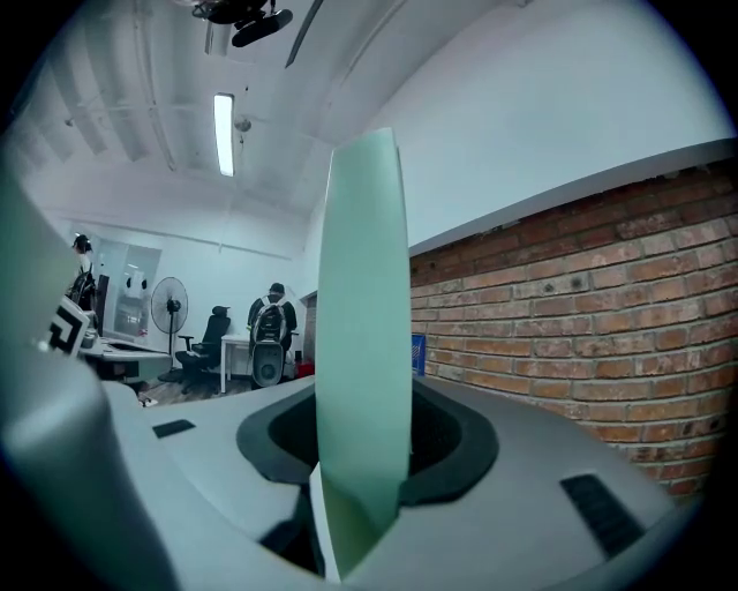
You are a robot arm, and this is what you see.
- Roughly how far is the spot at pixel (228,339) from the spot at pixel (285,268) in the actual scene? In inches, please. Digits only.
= 58.7
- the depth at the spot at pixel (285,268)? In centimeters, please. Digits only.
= 286.7
